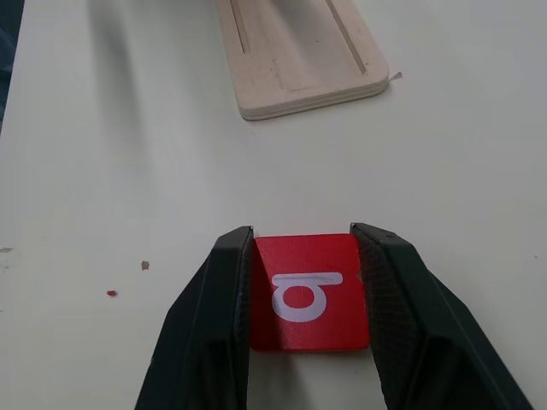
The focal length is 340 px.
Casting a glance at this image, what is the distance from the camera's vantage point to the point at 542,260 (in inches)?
4.16

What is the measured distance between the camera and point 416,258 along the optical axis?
7.3 cm

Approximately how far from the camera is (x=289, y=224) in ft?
0.381

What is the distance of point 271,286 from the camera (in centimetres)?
9.1

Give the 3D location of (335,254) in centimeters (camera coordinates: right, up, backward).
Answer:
(1.9, -1.4, -9.4)

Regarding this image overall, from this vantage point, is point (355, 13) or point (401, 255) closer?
point (401, 255)

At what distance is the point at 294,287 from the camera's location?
0.090 m

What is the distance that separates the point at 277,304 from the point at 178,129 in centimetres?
8.4

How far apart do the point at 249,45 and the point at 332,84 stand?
1.62 inches

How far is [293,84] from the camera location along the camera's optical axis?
5.36 inches

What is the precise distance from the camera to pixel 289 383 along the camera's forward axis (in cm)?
9.3

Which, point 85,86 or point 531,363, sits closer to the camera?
point 531,363

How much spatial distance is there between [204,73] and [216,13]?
0.136 ft

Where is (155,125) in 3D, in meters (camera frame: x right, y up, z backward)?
(-0.047, 0.033, -0.139)

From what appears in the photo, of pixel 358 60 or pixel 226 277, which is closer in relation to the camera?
pixel 226 277

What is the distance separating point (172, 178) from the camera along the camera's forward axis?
0.128 m

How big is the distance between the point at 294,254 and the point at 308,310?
0.016 metres

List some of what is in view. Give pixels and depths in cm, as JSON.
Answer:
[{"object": "red letter block", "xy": [308, 290], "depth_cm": 9.0}]
